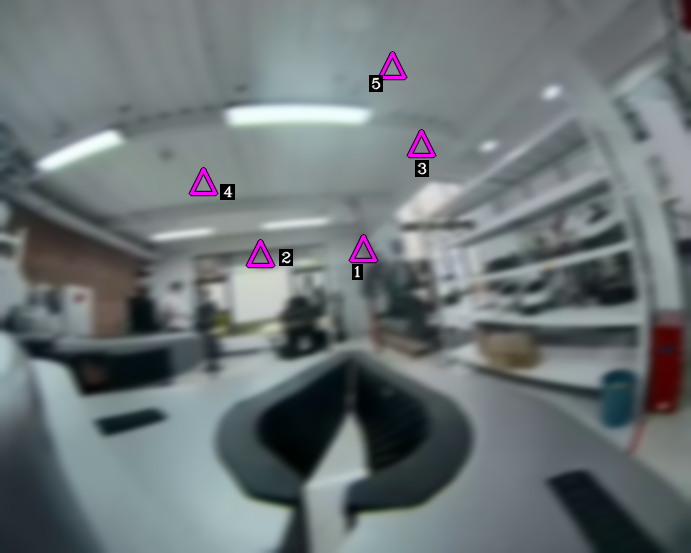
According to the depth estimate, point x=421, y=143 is two hundred thirty-four centimetres from the camera.
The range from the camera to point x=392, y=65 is one hundred twenty-two centimetres.
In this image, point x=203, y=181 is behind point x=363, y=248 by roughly one hundred sixteen centimetres.
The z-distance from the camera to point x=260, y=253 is five hundred eight centimetres.
